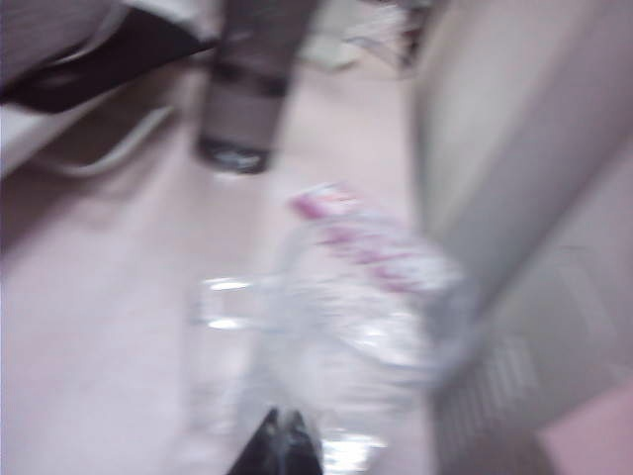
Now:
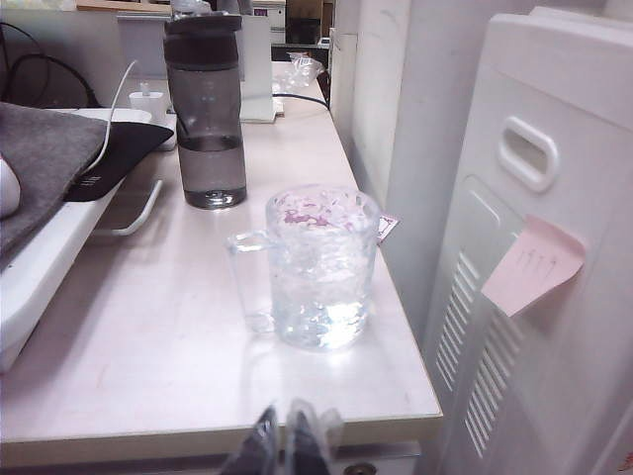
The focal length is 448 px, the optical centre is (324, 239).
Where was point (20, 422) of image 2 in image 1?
out of view
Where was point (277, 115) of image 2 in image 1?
[345, 64]
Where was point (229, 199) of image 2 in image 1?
[247, 164]
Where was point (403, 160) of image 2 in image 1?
[490, 191]
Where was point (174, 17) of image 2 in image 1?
out of view
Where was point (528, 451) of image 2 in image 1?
out of view
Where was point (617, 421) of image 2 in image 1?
out of view
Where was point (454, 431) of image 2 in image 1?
out of view
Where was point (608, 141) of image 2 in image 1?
out of view
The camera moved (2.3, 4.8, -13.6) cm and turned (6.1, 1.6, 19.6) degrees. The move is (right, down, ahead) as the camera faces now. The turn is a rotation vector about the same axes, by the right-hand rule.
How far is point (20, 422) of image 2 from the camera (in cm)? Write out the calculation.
In image 1: out of view, so can't triangulate
Depth by eye ≈ 26.6 cm
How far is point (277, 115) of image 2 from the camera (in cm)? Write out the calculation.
In image 1: (345, 64)
Lens distortion: small
With the camera's turn undone = (345, 64) rotated by (-6.1, -1.6, -19.6) degrees = (282, 121)
Disparity in y = 121 − 115 = 6 px, too small to triangulate
Depth by eye ≈ 82.7 cm
